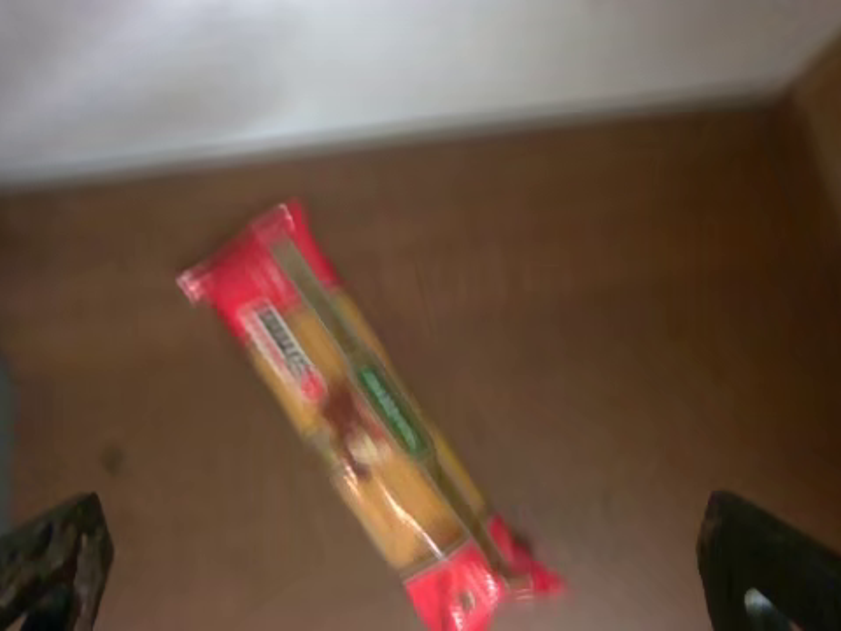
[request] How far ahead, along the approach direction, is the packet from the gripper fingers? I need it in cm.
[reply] 17.3
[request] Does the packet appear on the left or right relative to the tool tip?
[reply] right
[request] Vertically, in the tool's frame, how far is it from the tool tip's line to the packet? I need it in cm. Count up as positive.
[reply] -20.7
